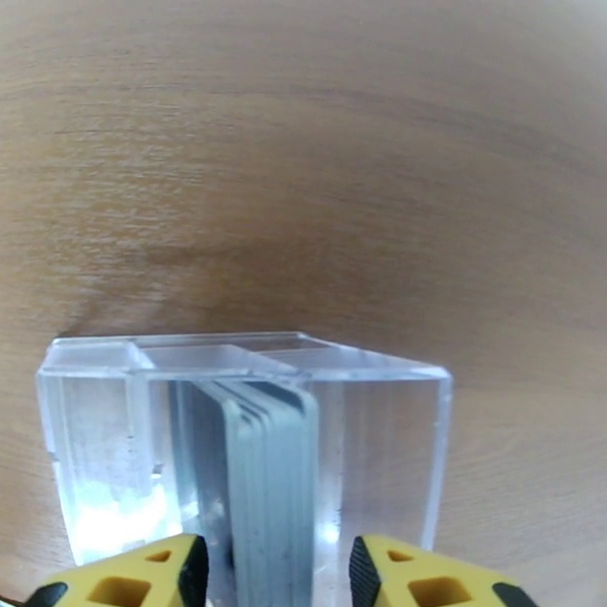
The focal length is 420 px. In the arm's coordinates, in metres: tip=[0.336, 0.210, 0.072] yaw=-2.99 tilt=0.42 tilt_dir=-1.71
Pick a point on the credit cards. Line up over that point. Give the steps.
Credit cards: at (271, 468)
Going straight down, the gripper lands at: (302, 541)
Offset right in the picture: about -0.008 m
Offset up in the picture: about 0.025 m
Picture right, in the arm's axes = (cos(yaw), sin(yaw)) = (cos(-2.99), sin(-2.99)) = (-0.989, -0.151)
Picture up, in the arm's axes = (-sin(yaw), cos(yaw)) = (0.151, -0.989)
Move = offset right * picture right + offset up * picture up = -0.008 * (-0.989, -0.151) + 0.025 * (0.151, -0.989) = (0.012, -0.024) m
Goal = tip + move = (0.336, 0.210) + (0.012, -0.024) = (0.348, 0.186) m
Distance to move = sqrt(0.012^2 + (-0.024)^2) = 0.027 m
Already lined up (within 0.02 m)? 0.027 >= 0.02, so no
